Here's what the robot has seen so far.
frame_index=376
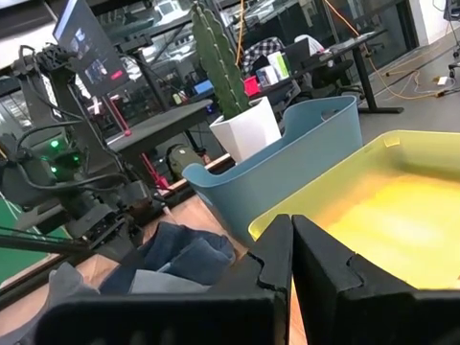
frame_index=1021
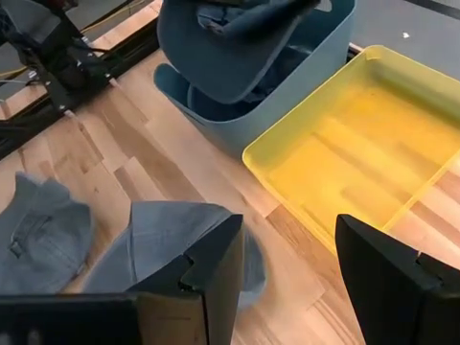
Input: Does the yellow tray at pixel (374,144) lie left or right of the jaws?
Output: right
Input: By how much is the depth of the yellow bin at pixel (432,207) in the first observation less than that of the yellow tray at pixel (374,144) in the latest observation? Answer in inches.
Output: 2.5 inches
